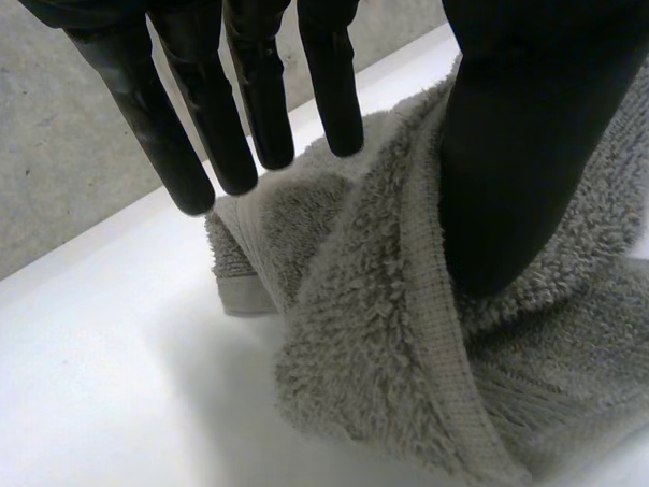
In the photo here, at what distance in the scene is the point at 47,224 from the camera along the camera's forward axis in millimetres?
560

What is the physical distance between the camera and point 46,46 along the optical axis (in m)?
0.52

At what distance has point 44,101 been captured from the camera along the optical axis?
0.53 m

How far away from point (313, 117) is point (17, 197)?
411mm

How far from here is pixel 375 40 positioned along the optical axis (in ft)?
2.59

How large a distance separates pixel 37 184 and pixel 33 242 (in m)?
0.08

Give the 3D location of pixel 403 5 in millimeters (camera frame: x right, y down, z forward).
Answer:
(153, -461, 811)

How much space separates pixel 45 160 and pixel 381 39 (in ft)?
1.98

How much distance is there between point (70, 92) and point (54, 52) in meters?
0.05

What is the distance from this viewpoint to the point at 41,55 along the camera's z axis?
1.713 ft

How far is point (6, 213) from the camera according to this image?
1.750 feet

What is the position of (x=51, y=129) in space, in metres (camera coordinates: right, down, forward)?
(-0.354, -0.147, 0.542)

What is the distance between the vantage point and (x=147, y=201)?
1.938ft

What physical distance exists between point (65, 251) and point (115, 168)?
0.432 ft

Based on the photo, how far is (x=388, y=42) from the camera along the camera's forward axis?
806 millimetres

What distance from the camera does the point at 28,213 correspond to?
1.791 ft

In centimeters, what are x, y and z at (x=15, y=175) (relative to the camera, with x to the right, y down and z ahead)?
(-39.1, -8.6, 53.1)
